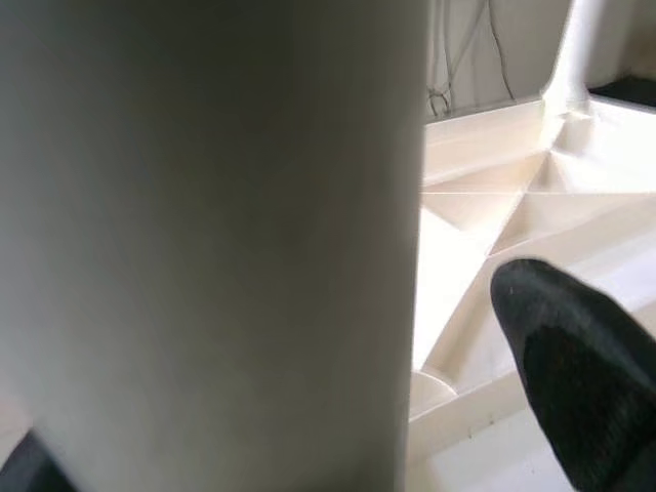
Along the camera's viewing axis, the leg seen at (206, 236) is 2.0 inches out.
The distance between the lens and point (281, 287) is 2.2 inches.
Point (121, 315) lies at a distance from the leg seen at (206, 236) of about 0.7 inches.
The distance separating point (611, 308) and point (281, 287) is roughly 2.2 inches.
